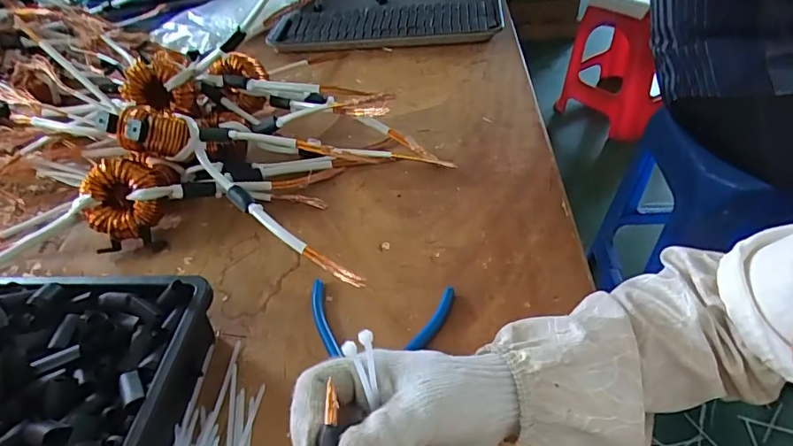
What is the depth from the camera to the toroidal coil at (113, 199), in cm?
51.2
